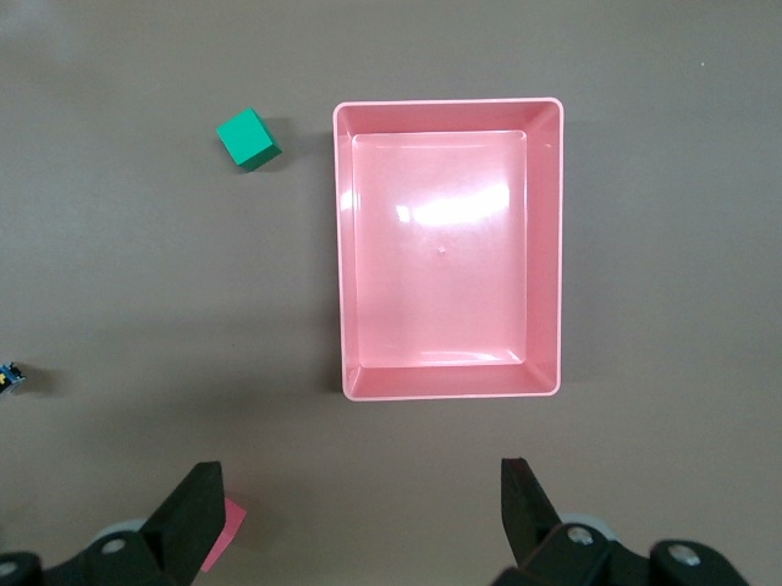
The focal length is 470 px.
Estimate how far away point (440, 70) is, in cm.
57.7
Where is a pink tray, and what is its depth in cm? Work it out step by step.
Location: (549, 244)
Edges: (447, 100), (455, 397)
Size in pixels = sqrt((455 - 447)^2 + (397 - 100)^2) = 297 px
Real size: about 32.4 cm
Distance = focal length * real size / size in pixels = 470 * 32.4 / 297 = 51.3 cm
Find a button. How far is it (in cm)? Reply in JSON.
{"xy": [10, 379], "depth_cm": 60.3}
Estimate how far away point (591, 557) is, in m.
0.097
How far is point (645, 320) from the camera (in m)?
0.613
